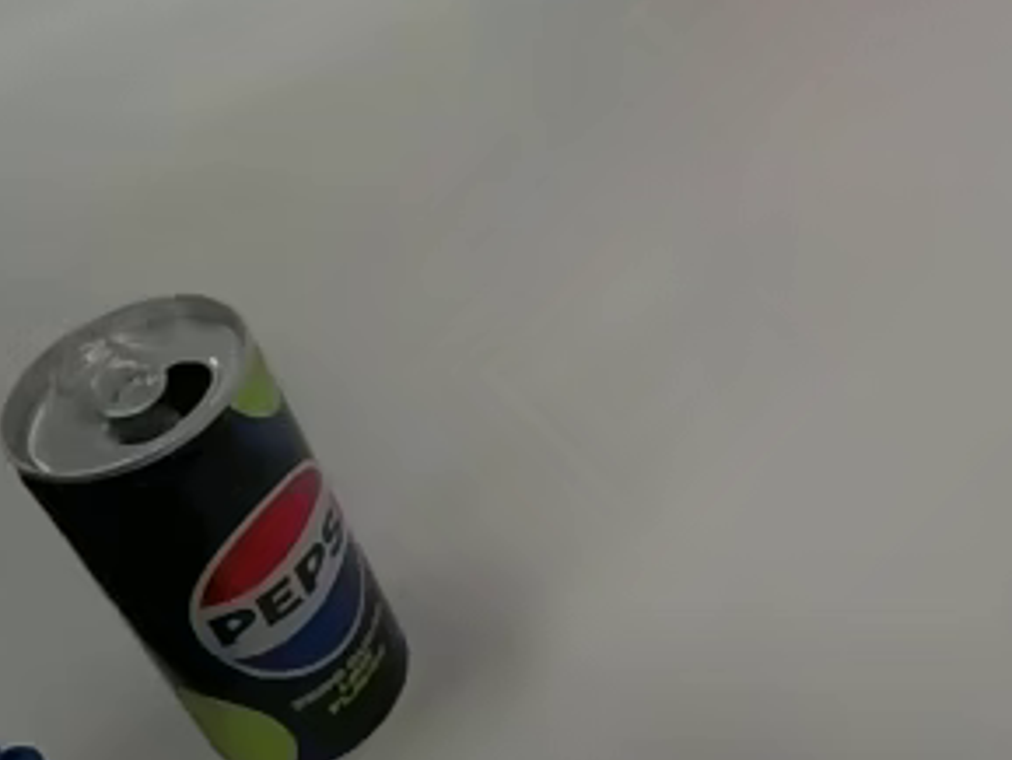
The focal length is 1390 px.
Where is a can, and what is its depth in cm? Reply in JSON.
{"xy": [211, 530], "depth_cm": 26.4}
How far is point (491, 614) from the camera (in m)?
0.34
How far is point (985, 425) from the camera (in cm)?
34.5
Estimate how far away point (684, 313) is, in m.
0.41
